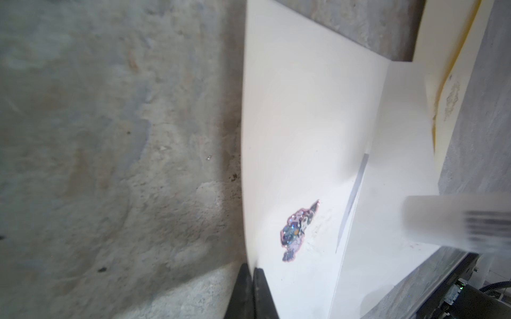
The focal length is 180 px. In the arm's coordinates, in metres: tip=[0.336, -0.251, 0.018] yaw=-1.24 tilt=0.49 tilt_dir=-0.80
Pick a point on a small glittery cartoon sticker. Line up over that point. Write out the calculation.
Small glittery cartoon sticker: pixel (291, 233)
Spot straight below the gripper: (237, 259)
Error right in the image: about 0.034 m
Error up in the image: about 0.009 m
Image right, in the arm's axes = (cos(yaw), sin(yaw)) = (cos(-1.24), sin(-1.24)) = (0.325, -0.946)
Image up, in the arm's axes = (-sin(yaw), cos(yaw)) = (0.946, 0.325)
Move = error right * image right + error up * image up = 0.034 * (0.325, -0.946) + 0.009 * (0.946, 0.325) = (0.020, -0.029) m
Target = tip + move = (0.336, -0.251) + (0.020, -0.029) = (0.356, -0.280) m
Length of the move = sqrt(0.020^2 + (-0.029)^2) = 0.035 m
Lined up before the move (within 0.02 m)? 0.035 >= 0.02, so no
